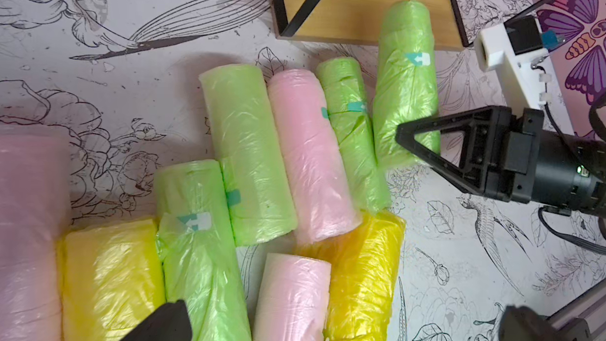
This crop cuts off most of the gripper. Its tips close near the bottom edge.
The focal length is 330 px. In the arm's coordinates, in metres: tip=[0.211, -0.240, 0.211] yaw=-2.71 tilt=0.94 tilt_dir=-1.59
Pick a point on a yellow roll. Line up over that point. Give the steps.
Yellow roll: pixel (361, 253)
Where the gripper would land: (226, 289)
Offset right in the image ≈ 0.108 m
Offset up in the image ≈ 0.022 m
Image right, in the arm's axes = (cos(yaw), sin(yaw)) = (cos(-2.71), sin(-2.71)) = (-0.908, -0.418)
Image up, in the arm's axes = (-sin(yaw), cos(yaw)) = (0.418, -0.908)
Move = offset right × image right + offset up × image up = 0.108 × (-0.908, -0.418) + 0.022 × (0.418, -0.908) = (-0.089, -0.065) m
Target = tip + move = (0.211, -0.240) + (-0.089, -0.065) = (0.122, -0.305) m
Distance to move = √((-0.089)² + (-0.065)²) = 0.110 m
Lined up before moving (within 0.02 m)? 0.110 ≥ 0.02, so no
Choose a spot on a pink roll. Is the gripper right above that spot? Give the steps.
Pink roll: pixel (328, 216)
Where the gripper would land: (226, 289)
Offset right in the image ≈ 0.076 m
Offset up in the image ≈ 0.049 m
Image right, in the arm's axes = (cos(yaw), sin(yaw)) = (cos(-2.71), sin(-2.71)) = (-0.908, -0.418)
Image up, in the arm's axes = (-sin(yaw), cos(yaw)) = (0.418, -0.908)
Move = offset right × image right + offset up × image up = 0.076 × (-0.908, -0.418) + 0.049 × (0.418, -0.908) = (-0.049, -0.076) m
Target = tip + move = (0.211, -0.240) + (-0.049, -0.076) = (0.162, -0.316) m
Distance to move = √((-0.049)² + (-0.076)²) = 0.090 m
Lined up (within 0.02 m)? 0.090 ≥ 0.02, so no
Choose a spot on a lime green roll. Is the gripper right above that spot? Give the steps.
Lime green roll: pixel (407, 93)
Where the gripper would land: (226, 289)
Offset right in the image ≈ 0.128 m
Offset up in the image ≈ 0.148 m
Image right, in the arm's axes = (cos(yaw), sin(yaw)) = (cos(-2.71), sin(-2.71)) = (-0.908, -0.418)
Image up, in the arm's axes = (-sin(yaw), cos(yaw)) = (0.418, -0.908)
Move = offset right × image right + offset up × image up = 0.128 × (-0.908, -0.418) + 0.148 × (0.418, -0.908) = (-0.054, -0.188) m
Target = tip + move = (0.211, -0.240) + (-0.054, -0.188) = (0.157, -0.428) m
Distance to move = √((-0.054)² + (-0.188)²) = 0.196 m
Lined up (within 0.02 m)? 0.196 ≥ 0.02, so no
